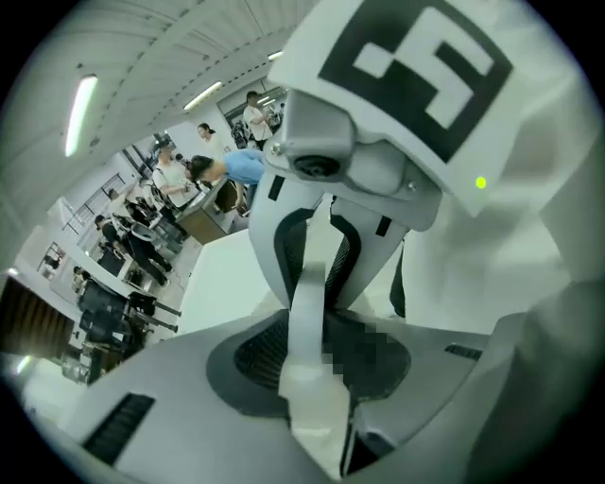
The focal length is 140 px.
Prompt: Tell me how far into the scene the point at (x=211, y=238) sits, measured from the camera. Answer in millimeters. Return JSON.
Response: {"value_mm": 1561}

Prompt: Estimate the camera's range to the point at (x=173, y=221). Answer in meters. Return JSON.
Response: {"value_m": 2.399}

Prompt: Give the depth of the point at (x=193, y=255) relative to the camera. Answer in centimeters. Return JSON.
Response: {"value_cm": 211.1}

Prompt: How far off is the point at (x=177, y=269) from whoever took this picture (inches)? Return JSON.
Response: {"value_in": 80.8}

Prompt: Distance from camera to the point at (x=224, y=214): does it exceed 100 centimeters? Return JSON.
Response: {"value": true}

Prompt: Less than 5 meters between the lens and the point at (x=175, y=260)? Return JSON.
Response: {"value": true}

